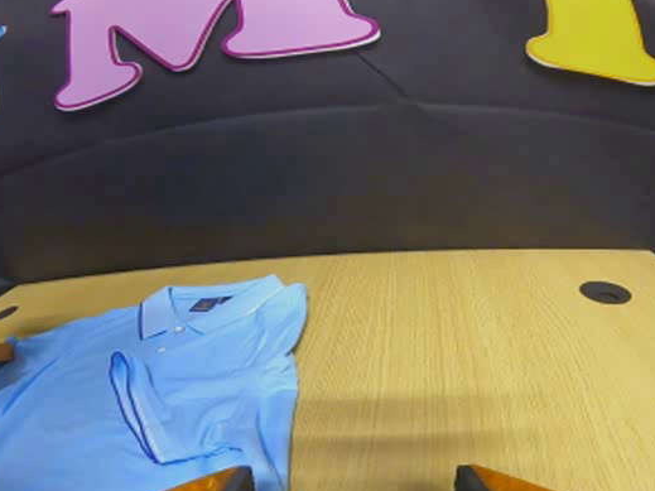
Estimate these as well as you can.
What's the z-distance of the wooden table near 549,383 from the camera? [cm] 25.8
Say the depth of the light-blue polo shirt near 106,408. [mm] 274
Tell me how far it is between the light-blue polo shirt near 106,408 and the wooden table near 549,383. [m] 0.362
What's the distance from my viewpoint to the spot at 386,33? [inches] 14.4
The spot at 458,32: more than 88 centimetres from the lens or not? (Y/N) N
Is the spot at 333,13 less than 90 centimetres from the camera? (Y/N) Y
